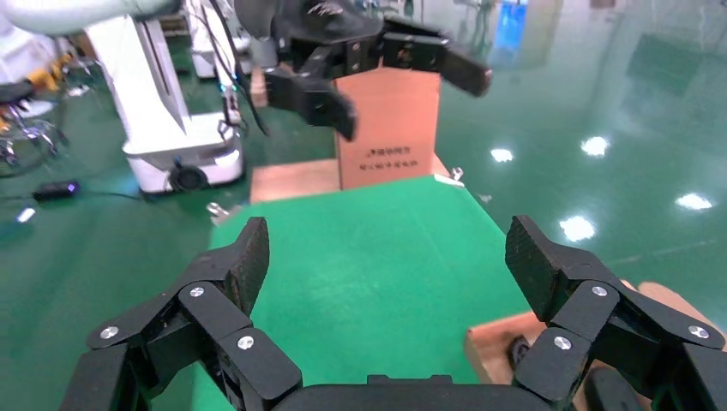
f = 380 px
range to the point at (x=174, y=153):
1.87 m
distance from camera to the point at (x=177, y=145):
1.86 m
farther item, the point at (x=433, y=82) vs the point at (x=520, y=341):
the point at (x=433, y=82)
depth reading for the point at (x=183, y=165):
1.92 m
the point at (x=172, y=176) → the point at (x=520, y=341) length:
1.88 m
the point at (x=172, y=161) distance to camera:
1.90 m
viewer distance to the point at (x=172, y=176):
1.92 m
